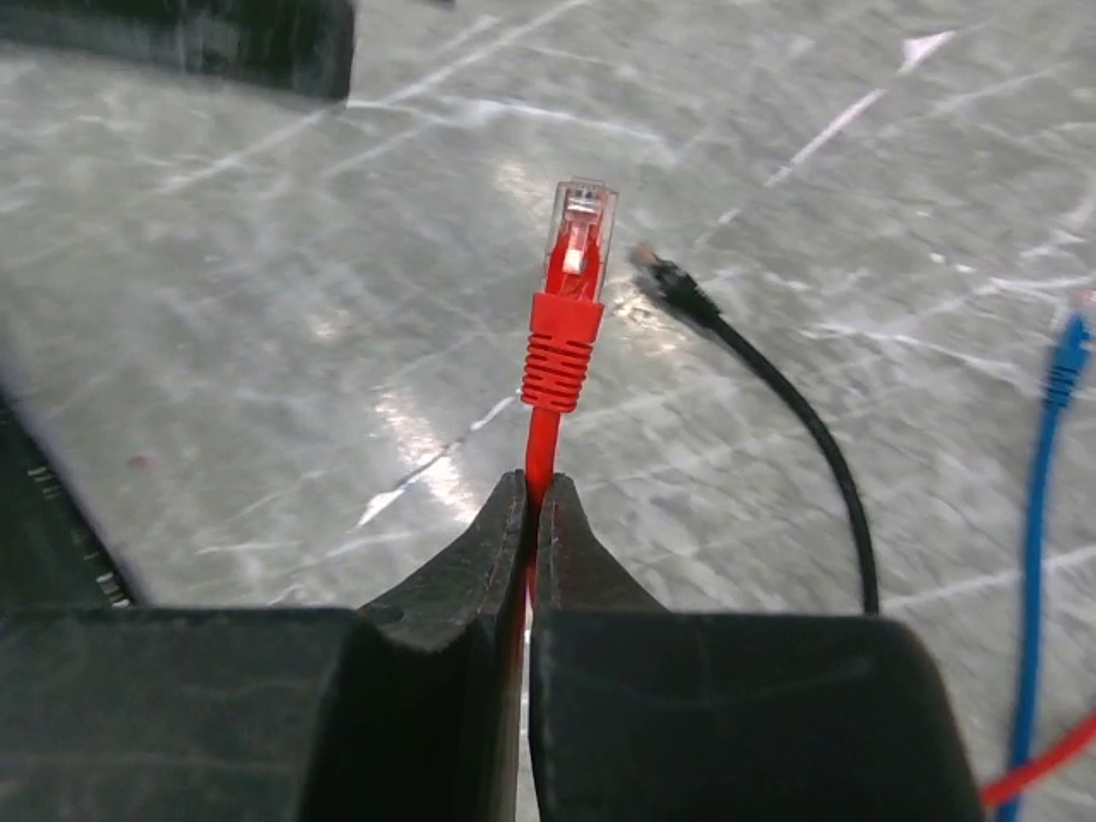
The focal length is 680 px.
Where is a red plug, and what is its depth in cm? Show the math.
Location: (569, 309)
Opposite edges: (529, 339), (591, 353)
Apparent span = sqrt((591 - 529)**2 + (353 - 339)**2) = 64 px
Physical span ~ 1.2 cm
Depth = focal length * physical span / apparent span = 680 * 1.2 / 64 = 12.8 cm
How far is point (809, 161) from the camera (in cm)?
28.1
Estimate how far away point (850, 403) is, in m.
0.269
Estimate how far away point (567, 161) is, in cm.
29.9
